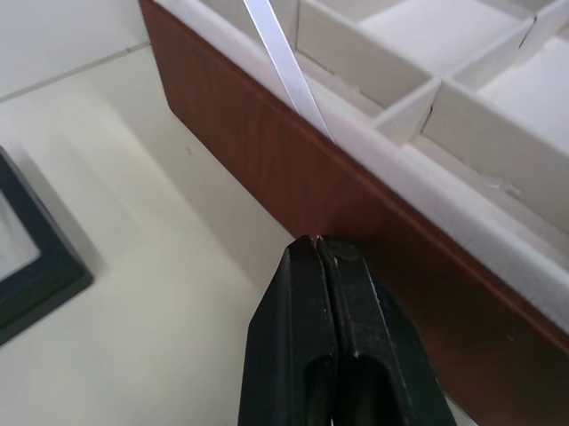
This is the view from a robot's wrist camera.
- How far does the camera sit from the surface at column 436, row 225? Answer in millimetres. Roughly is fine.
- About 71 mm.
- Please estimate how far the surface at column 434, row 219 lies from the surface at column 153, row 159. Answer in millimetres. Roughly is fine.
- About 117 mm.
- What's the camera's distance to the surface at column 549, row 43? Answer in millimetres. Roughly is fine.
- About 196 mm.
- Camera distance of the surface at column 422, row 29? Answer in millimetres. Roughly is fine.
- About 198 mm.
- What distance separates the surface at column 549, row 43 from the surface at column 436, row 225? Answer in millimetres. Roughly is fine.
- About 198 mm.
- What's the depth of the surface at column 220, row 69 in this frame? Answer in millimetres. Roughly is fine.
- About 101 mm.
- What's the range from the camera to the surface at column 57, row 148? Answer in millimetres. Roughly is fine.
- About 148 mm.
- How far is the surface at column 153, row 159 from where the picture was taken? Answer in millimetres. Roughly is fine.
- About 147 mm.
